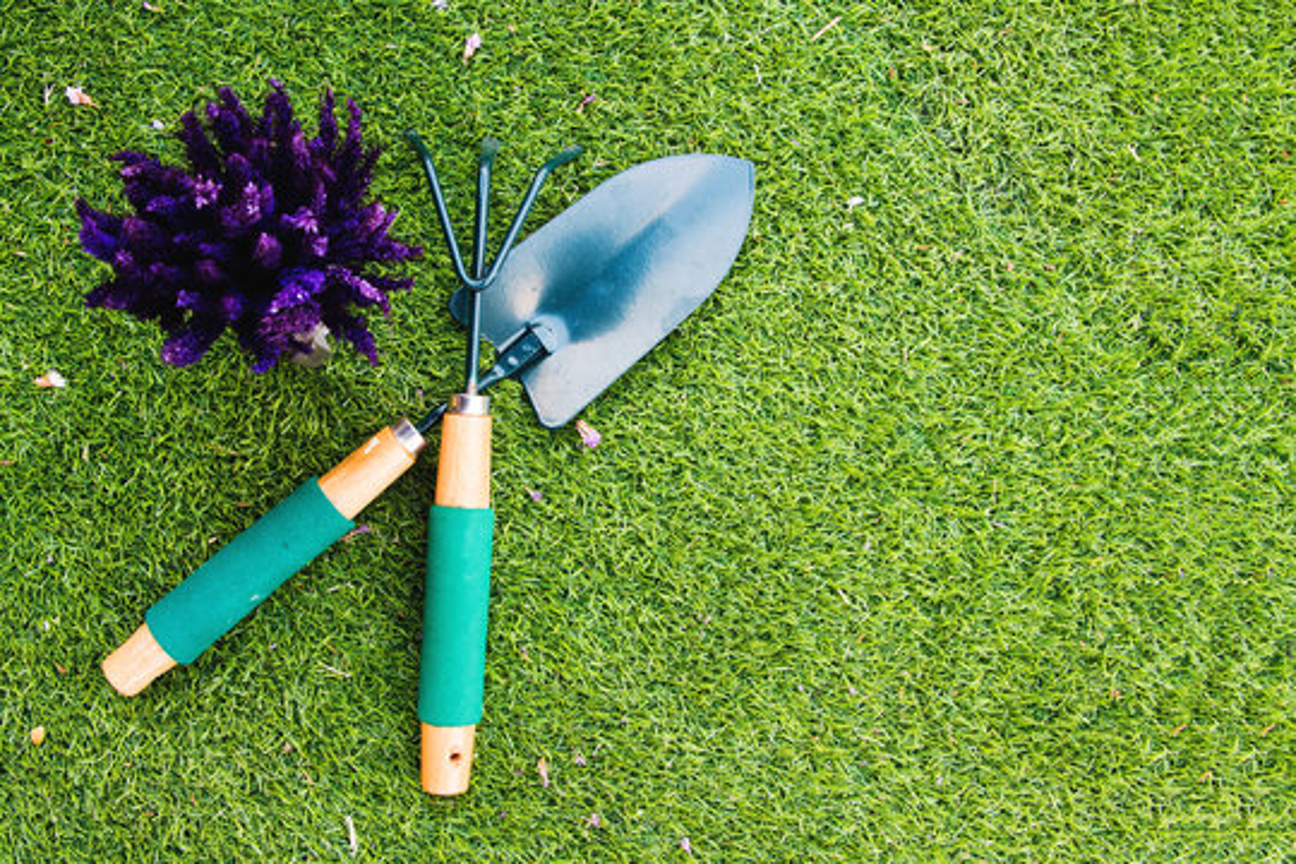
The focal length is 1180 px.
[request] The purple flower cluster: how wide?
[reply] I'd say 9.8 centimetres.
[request] I'm curious how wide the wooden handle seen at (464, 495) is.
[reply] Maybe 1.8 centimetres.
[request] For a two-finger grasp, how wide is the green rubber grip seen at (454, 615)?
[reply] Probably around 2.2 centimetres.
[request] What's the camera's distance to the purple flower cluster?
[reply] Close to 37.0 centimetres.
